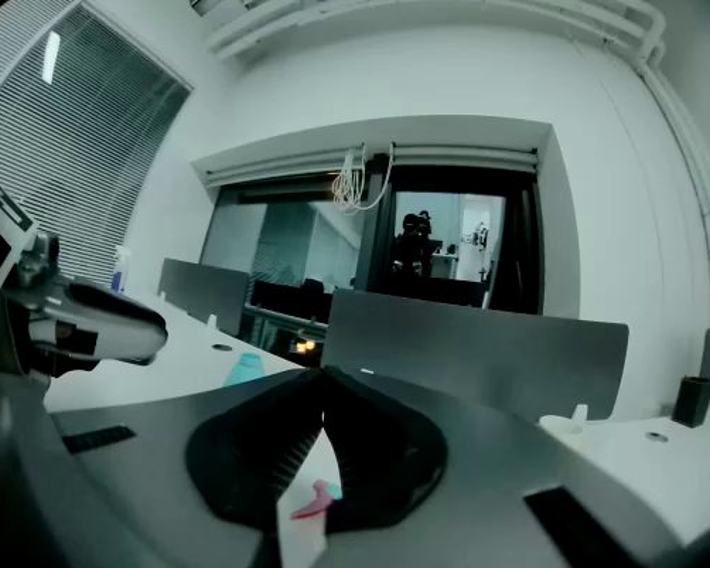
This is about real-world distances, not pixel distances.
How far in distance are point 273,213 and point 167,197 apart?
834 mm

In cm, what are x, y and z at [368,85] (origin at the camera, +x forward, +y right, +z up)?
(83.0, 10.2, 99.1)

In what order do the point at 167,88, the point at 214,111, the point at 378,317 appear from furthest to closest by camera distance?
1. the point at 214,111
2. the point at 167,88
3. the point at 378,317

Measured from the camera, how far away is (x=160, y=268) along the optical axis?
1.151 m

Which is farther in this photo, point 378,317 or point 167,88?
point 167,88

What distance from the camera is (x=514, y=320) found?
43.7 centimetres

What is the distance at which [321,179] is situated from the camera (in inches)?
53.68

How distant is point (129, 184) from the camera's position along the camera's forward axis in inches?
32.40

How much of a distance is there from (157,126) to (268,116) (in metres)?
0.841

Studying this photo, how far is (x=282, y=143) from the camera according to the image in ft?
3.218

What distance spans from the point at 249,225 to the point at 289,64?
135.7 cm

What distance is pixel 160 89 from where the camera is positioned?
2.481ft

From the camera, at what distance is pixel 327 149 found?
1008 mm

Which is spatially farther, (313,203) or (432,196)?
(313,203)

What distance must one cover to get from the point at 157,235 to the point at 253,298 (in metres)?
0.949

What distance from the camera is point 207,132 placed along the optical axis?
3.963 feet

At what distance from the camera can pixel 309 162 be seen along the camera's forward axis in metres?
1.061

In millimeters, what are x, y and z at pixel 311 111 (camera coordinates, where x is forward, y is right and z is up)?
(895, -201, 899)

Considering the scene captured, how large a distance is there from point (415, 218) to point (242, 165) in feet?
3.860

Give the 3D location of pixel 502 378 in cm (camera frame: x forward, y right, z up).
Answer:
(43.1, 33.6, -21.7)

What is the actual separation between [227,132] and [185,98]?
52.9cm

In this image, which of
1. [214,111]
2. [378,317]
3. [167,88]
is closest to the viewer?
[378,317]

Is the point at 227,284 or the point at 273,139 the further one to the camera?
the point at 273,139
